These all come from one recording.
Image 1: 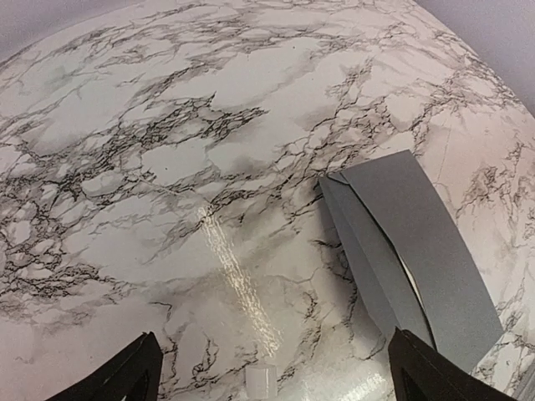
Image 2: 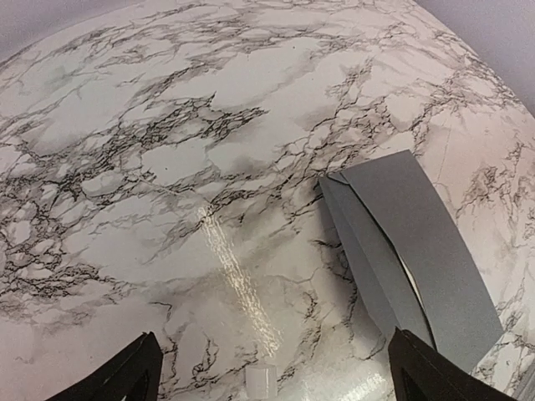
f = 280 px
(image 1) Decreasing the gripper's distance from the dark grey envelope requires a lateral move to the right.
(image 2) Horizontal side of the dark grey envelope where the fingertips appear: left
